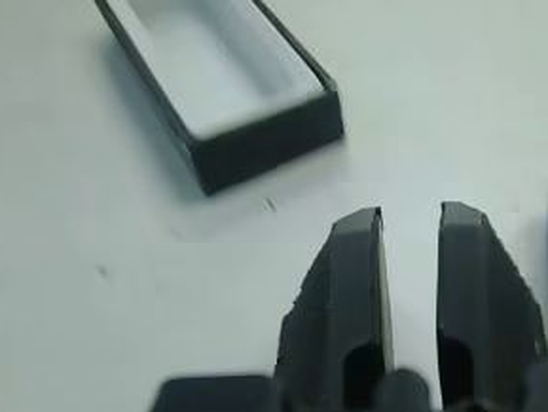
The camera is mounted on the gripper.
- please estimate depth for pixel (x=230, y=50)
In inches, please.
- In camera coordinates, pixel (x=230, y=50) has a depth of 8.9 in.
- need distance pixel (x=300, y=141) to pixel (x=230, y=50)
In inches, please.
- The straight-line distance between pixel (x=300, y=141) and pixel (x=230, y=50) is 2.4 in.
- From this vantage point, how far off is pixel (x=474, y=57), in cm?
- Pixel (x=474, y=57) lies at roughly 20.9 cm from the camera.
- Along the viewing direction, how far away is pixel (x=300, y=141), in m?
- The camera sees pixel (x=300, y=141) at a depth of 0.183 m.
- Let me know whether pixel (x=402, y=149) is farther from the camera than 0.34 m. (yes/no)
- no
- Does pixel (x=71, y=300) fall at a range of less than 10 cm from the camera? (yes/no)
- no
